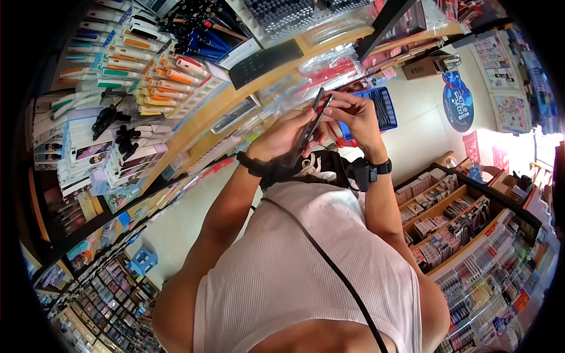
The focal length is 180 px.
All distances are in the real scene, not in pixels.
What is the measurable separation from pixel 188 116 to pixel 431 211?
1441 millimetres

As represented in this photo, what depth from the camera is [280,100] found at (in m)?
0.53

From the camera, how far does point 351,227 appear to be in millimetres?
281

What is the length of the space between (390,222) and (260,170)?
0.31m

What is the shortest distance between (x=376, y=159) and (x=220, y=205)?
33.2 cm

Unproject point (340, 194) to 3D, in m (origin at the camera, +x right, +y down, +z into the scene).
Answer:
(0.109, 0.018, 0.394)

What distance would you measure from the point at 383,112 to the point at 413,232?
768mm

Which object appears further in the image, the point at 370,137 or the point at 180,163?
the point at 180,163

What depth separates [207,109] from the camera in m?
0.37

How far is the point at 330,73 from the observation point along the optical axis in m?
0.48

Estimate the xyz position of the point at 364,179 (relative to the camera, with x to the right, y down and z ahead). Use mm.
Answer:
(142, -14, 333)

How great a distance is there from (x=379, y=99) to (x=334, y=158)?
1.898 ft

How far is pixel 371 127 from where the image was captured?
0.30 meters

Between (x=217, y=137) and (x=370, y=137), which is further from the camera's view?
(x=217, y=137)

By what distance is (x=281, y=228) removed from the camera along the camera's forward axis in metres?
0.26

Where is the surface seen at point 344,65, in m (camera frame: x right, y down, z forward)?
(0.166, -0.381, 0.461)

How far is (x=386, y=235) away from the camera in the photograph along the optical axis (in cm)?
36.4

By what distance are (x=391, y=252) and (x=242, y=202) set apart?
11.79 inches

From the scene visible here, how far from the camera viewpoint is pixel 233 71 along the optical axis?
0.32m

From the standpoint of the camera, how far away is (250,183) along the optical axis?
0.37m
